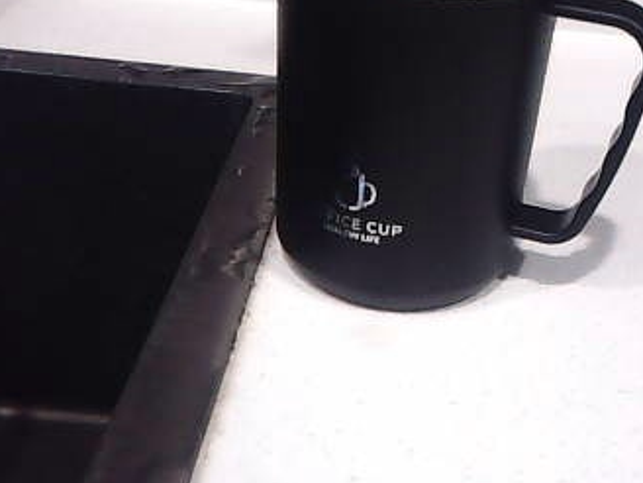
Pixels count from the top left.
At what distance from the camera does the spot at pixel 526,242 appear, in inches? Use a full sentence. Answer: From the viewpoint of this photo, the spot at pixel 526,242 is 13 inches away.
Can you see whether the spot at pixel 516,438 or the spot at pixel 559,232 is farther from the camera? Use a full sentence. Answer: Comparing how far the spot at pixel 516,438 and the spot at pixel 559,232 are from the camera, the farther is the spot at pixel 559,232.
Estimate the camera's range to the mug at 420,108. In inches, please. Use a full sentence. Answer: Along the camera's viewing axis, the mug at 420,108 is 10 inches out.
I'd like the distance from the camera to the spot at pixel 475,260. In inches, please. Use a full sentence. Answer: From the viewpoint of this photo, the spot at pixel 475,260 is 11 inches away.
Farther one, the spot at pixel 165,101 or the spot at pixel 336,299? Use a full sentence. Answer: From the camera's viewpoint, the farther of the spot at pixel 165,101 and the spot at pixel 336,299 is the spot at pixel 165,101.
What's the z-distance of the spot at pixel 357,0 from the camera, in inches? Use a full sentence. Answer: Relative to the camera, the spot at pixel 357,0 sits at a depth of 9 inches.
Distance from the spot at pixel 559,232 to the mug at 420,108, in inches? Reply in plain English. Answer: Straight-line distance, the mug at 420,108 to the spot at pixel 559,232: 3 inches.
